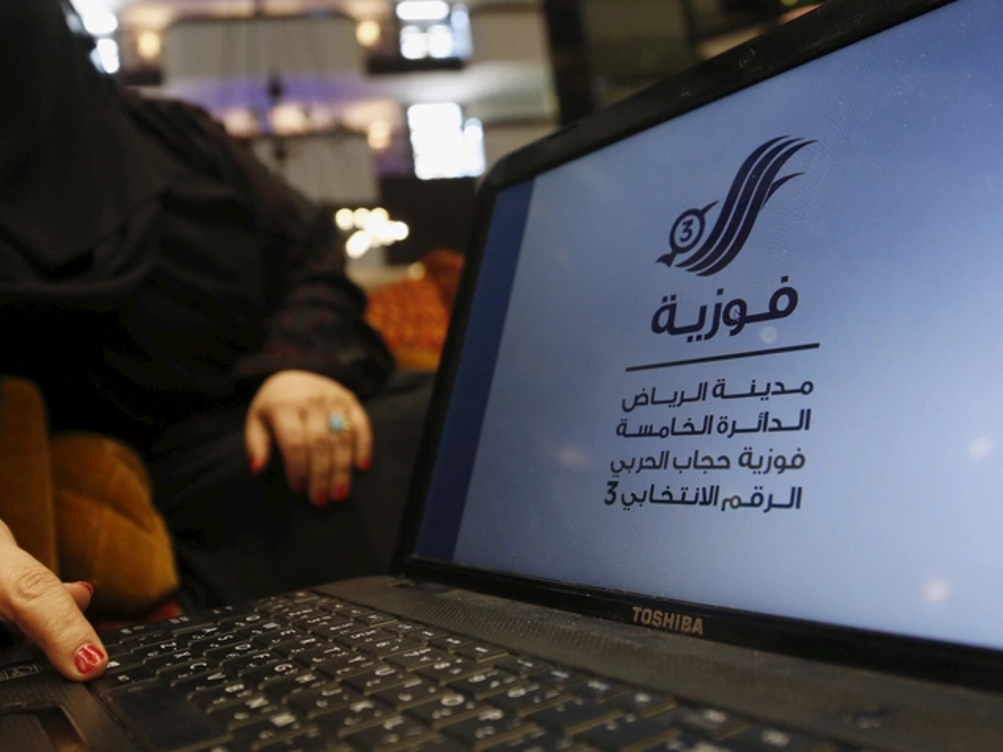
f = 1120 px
**Give me the range from the camera to the laptop key located at column 574, row 716. Use centimeters.**
20.8 cm or so.

**Does the camera see the spot at column 972, row 111 from a shorter distance than the spot at column 689, row 237?**
Yes.

**How far away does the spot at column 727, row 439 sit from the point where this was shot? Use centimeters.**
It's 26.5 cm away.

**Estimate the distance between the camera and the spot at column 795, row 254. Use centimeters.**
About 26.4 cm.

